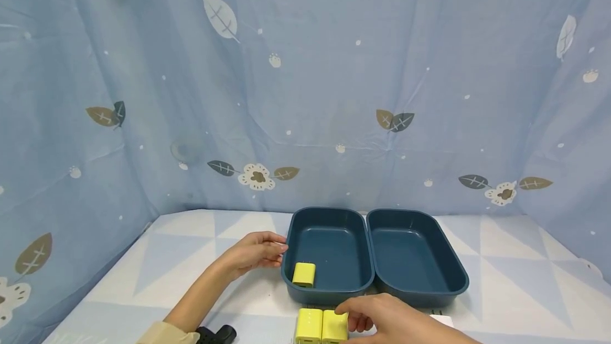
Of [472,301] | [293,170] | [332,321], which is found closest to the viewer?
[332,321]

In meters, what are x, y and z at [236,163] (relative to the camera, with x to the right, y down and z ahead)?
(-0.166, -0.023, 0.640)

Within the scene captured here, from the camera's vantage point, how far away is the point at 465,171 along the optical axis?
59.8 cm

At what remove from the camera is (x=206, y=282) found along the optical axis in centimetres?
38.3

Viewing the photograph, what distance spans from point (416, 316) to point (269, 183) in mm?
457

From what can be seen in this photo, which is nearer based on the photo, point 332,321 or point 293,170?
point 332,321

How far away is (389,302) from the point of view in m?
0.323

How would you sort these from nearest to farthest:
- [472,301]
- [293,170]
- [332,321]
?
[332,321] → [472,301] → [293,170]

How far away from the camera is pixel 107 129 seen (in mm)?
539

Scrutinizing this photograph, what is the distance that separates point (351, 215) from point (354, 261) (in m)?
0.114

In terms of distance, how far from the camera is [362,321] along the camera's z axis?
37.1 centimetres

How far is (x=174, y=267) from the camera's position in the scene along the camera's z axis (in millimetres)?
534

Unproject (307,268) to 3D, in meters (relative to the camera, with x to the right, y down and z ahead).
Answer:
(0.003, 0.206, 0.500)

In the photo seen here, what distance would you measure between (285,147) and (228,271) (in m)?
0.306

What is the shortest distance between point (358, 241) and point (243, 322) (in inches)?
11.25

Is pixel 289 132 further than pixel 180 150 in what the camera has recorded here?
No

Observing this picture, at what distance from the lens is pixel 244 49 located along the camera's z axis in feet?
1.608

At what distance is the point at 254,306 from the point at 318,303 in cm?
11.3

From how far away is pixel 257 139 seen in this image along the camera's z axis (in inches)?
23.36

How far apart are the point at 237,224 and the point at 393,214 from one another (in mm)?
394

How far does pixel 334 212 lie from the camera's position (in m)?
0.611

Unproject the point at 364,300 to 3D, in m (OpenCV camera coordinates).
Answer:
(0.078, 0.190, 0.341)

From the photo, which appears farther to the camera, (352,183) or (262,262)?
(352,183)
